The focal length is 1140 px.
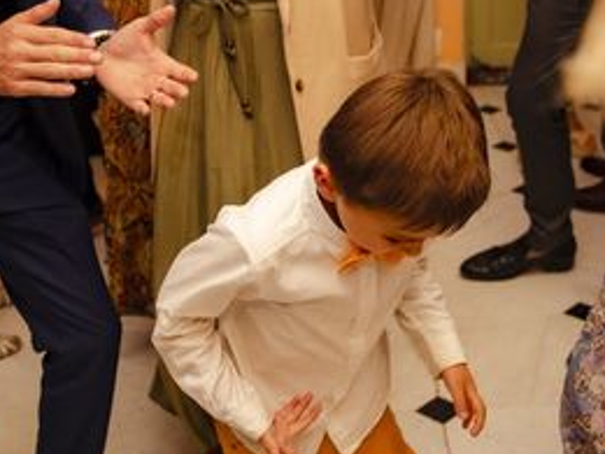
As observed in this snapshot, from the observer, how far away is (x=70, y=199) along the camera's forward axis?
232 centimetres

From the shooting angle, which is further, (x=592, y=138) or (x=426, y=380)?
(x=592, y=138)

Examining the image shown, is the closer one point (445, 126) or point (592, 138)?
point (445, 126)

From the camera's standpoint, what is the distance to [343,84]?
252 centimetres

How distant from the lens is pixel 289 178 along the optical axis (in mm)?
1901

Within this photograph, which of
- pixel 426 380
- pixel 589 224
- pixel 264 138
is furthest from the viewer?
pixel 589 224

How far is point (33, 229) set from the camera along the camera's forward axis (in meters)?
2.25

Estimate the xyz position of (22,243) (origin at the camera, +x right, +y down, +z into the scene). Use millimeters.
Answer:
(-550, 31, 2262)

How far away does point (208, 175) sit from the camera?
2.62 meters

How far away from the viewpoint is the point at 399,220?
171 cm

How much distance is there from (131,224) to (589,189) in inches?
72.9

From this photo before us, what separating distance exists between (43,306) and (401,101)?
946mm

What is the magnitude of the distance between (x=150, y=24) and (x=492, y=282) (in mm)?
1871

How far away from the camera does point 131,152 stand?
312 centimetres

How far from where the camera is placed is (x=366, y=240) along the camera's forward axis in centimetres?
179

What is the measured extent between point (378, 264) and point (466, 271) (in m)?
1.82

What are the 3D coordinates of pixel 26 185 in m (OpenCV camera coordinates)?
(-0.54, -0.08, 2.24)

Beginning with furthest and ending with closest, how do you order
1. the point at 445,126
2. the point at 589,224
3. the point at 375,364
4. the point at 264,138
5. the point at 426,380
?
the point at 589,224, the point at 426,380, the point at 264,138, the point at 375,364, the point at 445,126

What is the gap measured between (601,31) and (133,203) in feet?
8.47

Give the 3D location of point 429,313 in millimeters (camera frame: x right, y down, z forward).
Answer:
(232, 156, 2068)

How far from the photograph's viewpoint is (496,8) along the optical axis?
5.45 metres

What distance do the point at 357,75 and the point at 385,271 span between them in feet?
2.47

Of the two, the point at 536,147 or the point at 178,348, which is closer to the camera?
the point at 178,348
